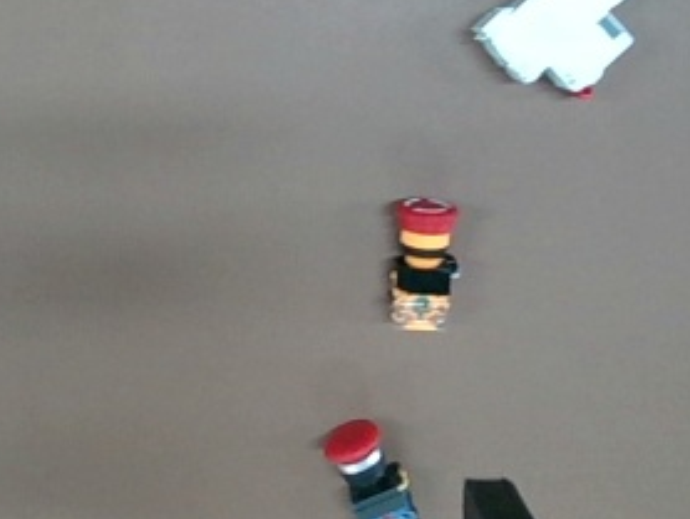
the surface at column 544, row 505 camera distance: 668 mm.
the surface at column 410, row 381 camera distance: 641 mm.
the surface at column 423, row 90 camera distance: 594 mm.
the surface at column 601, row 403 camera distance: 652 mm.
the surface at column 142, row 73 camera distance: 580 mm.
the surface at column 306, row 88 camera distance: 589 mm.
